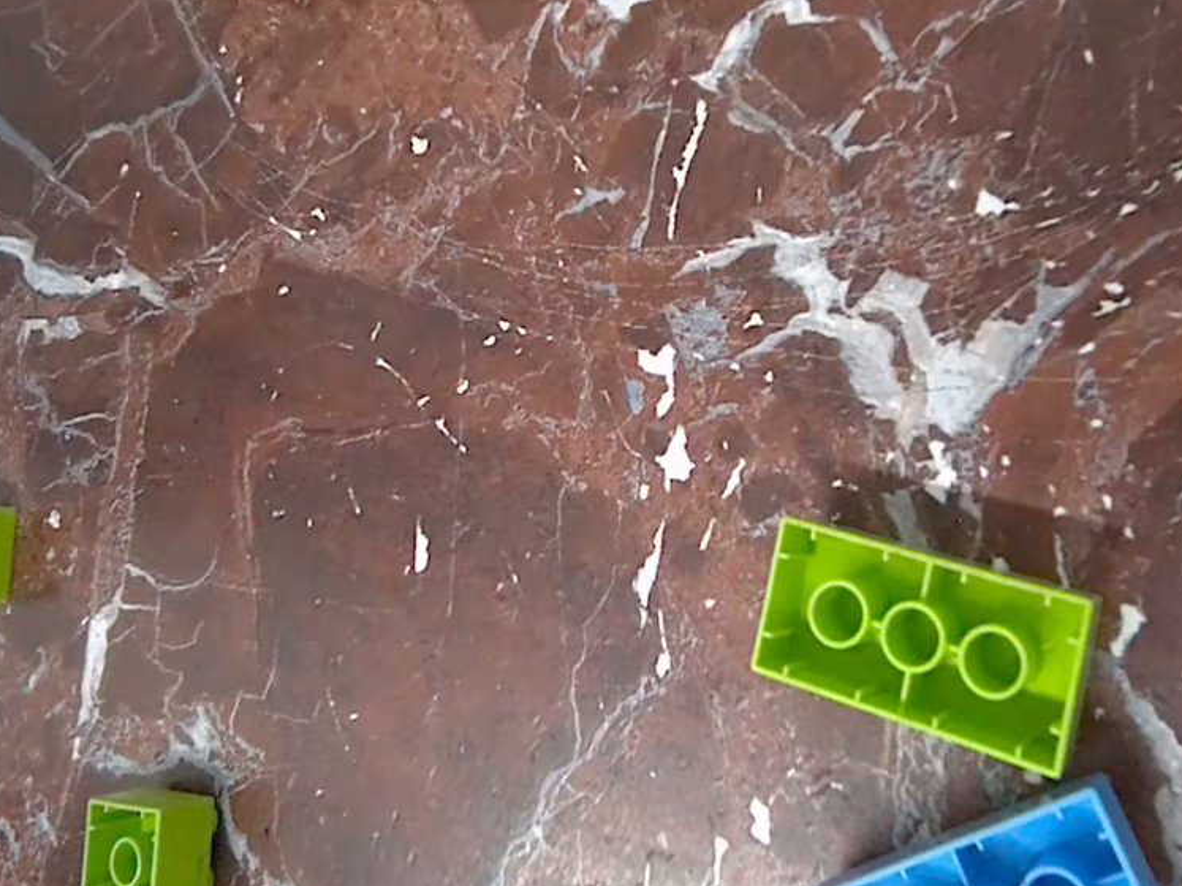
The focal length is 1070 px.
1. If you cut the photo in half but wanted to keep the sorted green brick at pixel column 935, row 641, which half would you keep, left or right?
Right
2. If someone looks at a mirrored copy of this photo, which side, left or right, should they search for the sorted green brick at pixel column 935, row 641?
Left
